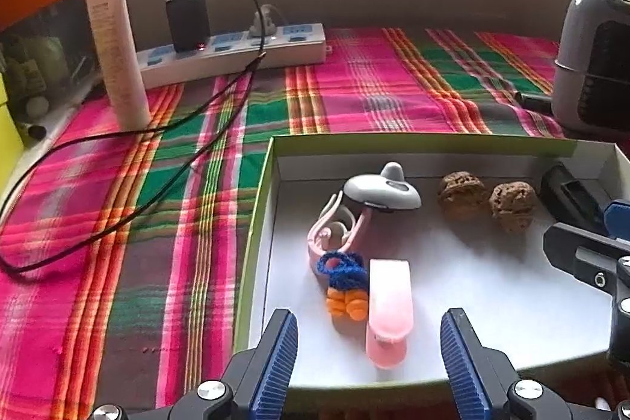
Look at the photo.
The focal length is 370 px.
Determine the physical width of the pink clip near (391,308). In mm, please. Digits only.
18
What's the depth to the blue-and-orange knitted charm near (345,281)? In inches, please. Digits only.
6.3
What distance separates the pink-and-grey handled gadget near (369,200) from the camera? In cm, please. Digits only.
18.7
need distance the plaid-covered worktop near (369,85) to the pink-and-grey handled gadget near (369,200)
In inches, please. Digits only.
7.4
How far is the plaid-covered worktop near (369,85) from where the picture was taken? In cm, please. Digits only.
33.2
